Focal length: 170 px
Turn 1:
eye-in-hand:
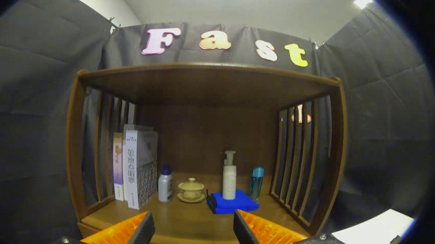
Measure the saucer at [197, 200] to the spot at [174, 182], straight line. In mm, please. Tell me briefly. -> ~146 mm
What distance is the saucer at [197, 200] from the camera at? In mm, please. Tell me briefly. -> Somewhere near 455 mm.
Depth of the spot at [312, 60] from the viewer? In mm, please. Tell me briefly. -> Approximately 1158 mm.
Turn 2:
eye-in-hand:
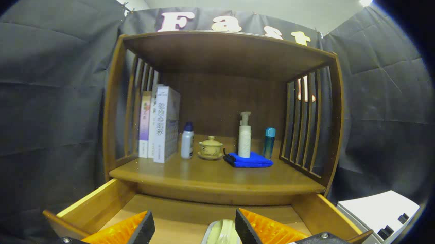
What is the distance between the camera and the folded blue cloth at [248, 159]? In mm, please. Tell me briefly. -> About 507 mm from the camera.
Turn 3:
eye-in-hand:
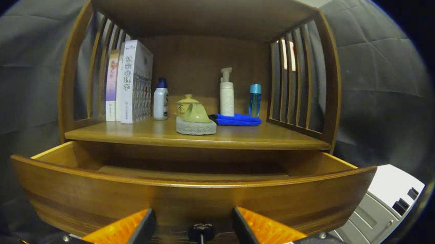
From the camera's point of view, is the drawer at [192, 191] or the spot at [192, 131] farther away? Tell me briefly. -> The more distant is the spot at [192, 131].
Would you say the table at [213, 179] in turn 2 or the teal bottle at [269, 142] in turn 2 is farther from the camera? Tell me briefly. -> The teal bottle sits farther back.
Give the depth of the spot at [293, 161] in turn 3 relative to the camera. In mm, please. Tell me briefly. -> Somewhere near 395 mm.
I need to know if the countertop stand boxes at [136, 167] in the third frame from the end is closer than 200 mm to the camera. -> Nope
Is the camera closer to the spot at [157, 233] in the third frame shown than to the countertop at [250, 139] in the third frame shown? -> Yep
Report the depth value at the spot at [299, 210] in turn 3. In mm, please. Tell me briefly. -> Maybe 144 mm.
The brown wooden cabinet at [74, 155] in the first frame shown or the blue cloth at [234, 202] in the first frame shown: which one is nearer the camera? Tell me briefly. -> Closer: the brown wooden cabinet
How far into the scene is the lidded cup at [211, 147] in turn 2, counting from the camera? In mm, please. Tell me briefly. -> Roughly 541 mm from the viewpoint.
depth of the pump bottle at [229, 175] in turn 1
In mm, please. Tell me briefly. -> 497 mm or so.
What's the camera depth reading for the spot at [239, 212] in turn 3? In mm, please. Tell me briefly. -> Its depth is about 122 mm.
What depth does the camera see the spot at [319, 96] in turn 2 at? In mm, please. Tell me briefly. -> 419 mm or so.
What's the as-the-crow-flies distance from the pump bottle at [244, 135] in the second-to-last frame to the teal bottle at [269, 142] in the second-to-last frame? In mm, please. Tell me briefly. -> About 94 mm.
